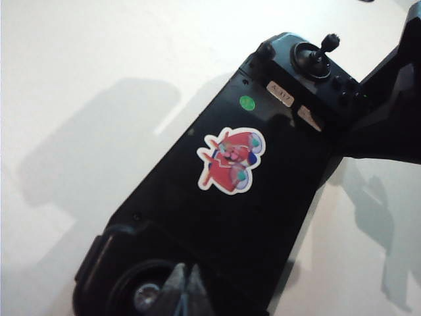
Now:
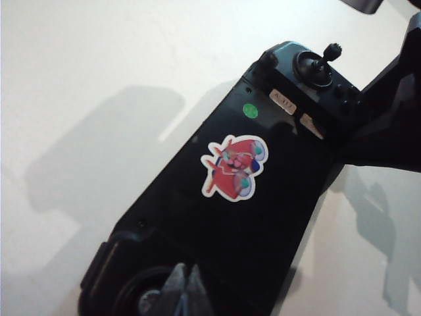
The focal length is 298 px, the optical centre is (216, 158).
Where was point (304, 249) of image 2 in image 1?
[302, 243]
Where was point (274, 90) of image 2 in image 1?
[272, 82]
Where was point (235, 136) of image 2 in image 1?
[232, 129]
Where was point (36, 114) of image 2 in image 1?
[29, 107]
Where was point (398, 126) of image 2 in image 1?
[397, 117]
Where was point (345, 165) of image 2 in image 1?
[344, 158]
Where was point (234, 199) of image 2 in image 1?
[231, 192]
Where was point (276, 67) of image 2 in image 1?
[273, 59]
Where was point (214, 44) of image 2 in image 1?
[211, 36]
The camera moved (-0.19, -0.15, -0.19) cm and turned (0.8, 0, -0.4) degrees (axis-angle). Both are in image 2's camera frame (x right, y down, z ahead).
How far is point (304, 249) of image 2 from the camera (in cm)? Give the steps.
Same point in image 1: (302, 243)
Lens distortion: small
With the camera's turn undone = (302, 243) rotated by (-0.8, 0, 0.4) degrees = (302, 248)
Shift in x = 302 − 304 = -2 px, too small to triangulate
Estimated depth ≈ 19.4 cm
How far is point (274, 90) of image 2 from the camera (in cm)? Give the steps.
Same point in image 1: (272, 82)
Lens distortion: small
With the camera's turn undone = (272, 82) rotated by (-0.8, 0, 0.4) degrees = (272, 87)
Shift in y = 87 − 90 = -3 px, too small to triangulate
Estimated depth ≈ 19.6 cm
